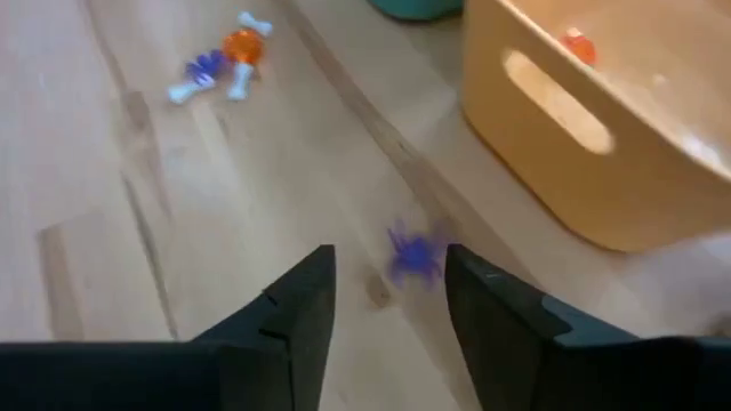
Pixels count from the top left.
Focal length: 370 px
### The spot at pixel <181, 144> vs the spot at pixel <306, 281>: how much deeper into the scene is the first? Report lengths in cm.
roughly 11.4 cm

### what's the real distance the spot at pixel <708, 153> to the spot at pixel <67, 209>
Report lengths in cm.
roughly 31.3 cm

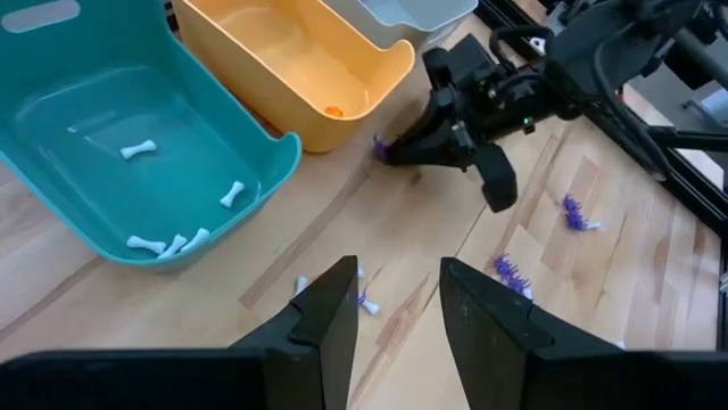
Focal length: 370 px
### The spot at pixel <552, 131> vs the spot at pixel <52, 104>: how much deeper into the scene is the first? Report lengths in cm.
roughly 24.4 cm

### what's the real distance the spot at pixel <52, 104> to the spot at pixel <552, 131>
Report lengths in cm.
roughly 56.8 cm

